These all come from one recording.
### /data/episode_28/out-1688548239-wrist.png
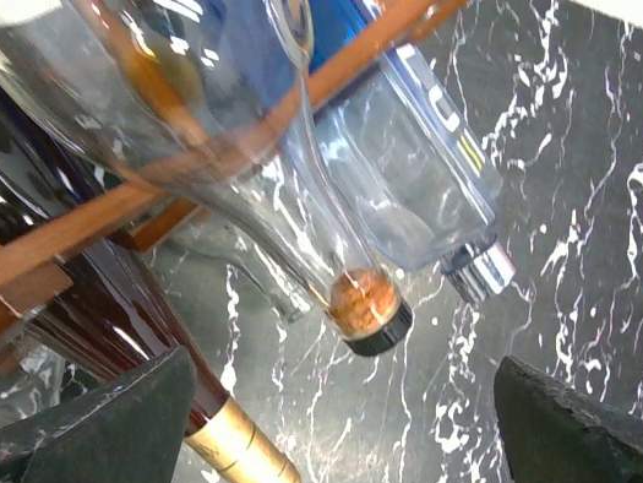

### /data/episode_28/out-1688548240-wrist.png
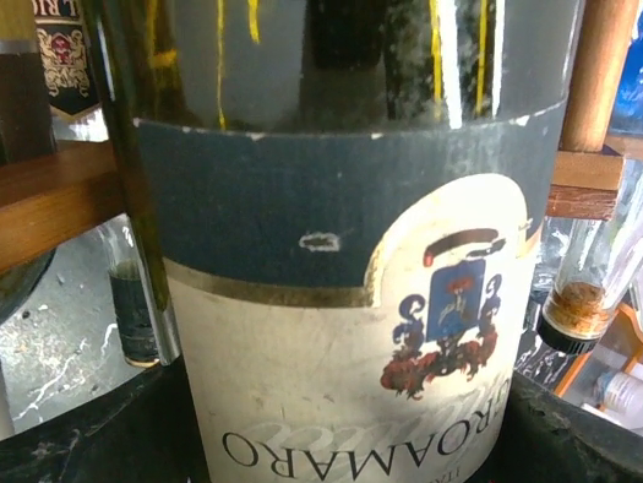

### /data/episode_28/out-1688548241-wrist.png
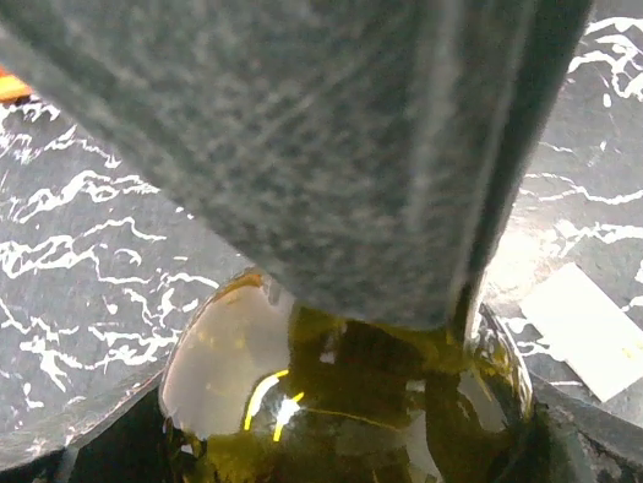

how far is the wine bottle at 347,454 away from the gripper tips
The separation between the fingertips and the wine bottle at 347,454 measures 7.7 cm.
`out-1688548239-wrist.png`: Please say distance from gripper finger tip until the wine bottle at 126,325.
The Euclidean distance from the gripper fingertips to the wine bottle at 126,325 is 11.6 cm.
